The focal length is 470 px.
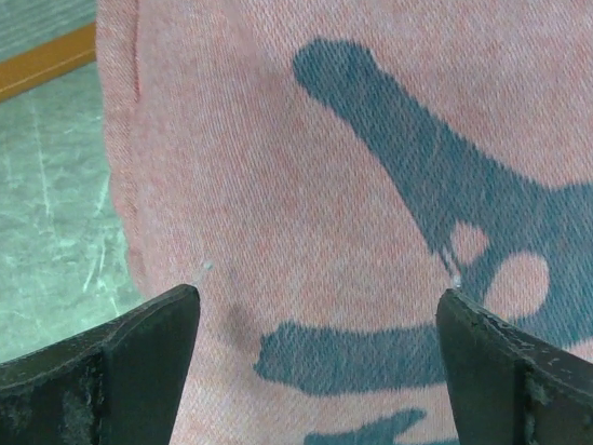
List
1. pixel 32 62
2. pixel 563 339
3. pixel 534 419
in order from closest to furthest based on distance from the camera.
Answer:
1. pixel 534 419
2. pixel 563 339
3. pixel 32 62

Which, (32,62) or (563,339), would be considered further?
(32,62)

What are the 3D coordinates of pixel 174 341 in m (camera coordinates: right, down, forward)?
(-0.033, 0.033, 0.129)

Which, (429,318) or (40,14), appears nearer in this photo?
(429,318)

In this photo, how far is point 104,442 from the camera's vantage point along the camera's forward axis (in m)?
0.090

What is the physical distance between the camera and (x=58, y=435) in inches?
3.00

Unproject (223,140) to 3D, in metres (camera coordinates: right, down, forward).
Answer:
(-0.026, -0.029, 0.173)

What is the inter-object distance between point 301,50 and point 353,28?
20 millimetres

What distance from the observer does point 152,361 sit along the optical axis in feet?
0.373

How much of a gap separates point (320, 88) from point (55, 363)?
121 millimetres

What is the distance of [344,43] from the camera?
0.550 feet

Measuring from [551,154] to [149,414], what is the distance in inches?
6.18

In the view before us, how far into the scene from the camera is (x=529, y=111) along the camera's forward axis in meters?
0.166

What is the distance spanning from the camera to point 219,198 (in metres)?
0.174

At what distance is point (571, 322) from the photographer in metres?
0.164

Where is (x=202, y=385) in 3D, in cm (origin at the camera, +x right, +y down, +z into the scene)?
(-3.4, 6.0, 17.3)

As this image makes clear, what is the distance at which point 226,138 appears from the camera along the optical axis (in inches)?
6.81

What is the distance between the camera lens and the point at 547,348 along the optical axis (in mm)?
89

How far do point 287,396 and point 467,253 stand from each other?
0.085m

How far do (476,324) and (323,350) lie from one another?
7.5 cm

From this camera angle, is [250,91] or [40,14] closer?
[250,91]

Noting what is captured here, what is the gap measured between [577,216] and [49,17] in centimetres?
36.1

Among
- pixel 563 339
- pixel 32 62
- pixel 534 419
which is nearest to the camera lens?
pixel 534 419
